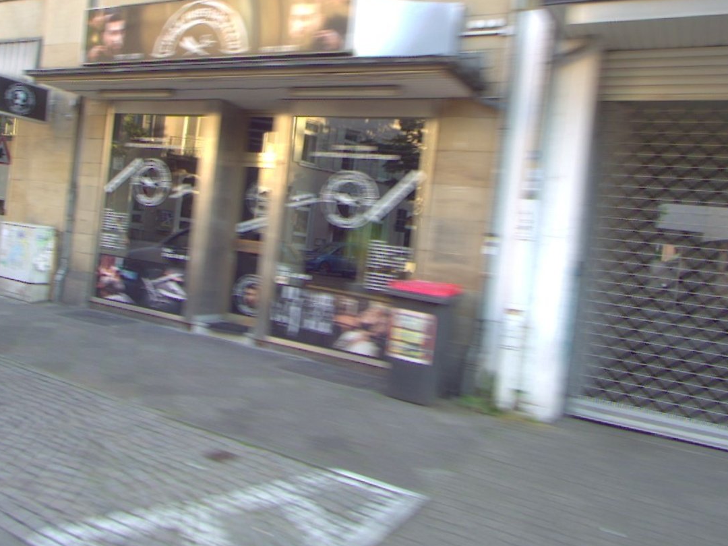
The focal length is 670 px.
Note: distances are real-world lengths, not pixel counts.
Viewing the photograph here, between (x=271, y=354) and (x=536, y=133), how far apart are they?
141 inches

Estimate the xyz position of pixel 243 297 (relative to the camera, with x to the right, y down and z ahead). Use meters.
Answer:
(-1.56, 0.30, 8.47)

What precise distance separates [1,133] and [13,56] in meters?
4.56

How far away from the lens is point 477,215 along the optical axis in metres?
6.65

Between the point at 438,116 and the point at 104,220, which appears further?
the point at 104,220

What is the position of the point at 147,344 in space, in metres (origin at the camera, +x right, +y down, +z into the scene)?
(-2.43, 0.78, 7.30)

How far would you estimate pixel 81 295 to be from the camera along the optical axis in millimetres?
8875

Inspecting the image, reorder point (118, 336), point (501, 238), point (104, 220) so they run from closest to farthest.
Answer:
1. point (501, 238)
2. point (118, 336)
3. point (104, 220)

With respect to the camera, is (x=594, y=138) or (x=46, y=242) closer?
(x=594, y=138)

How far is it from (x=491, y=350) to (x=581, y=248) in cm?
126

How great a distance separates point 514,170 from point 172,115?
4.42 m

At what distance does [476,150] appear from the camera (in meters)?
6.67

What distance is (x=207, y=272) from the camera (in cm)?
818

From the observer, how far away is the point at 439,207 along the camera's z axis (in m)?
6.82

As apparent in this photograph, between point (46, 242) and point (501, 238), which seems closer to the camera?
point (501, 238)

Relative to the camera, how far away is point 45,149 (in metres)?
9.31

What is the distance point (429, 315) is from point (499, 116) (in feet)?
6.65

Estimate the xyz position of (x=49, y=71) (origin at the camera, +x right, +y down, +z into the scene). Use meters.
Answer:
(-4.60, -2.85, 9.25)

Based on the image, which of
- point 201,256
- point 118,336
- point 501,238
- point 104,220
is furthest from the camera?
point 104,220

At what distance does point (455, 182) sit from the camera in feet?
22.2

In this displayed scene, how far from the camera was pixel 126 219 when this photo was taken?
9267 mm

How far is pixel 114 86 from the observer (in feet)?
25.5

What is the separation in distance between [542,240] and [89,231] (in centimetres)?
607
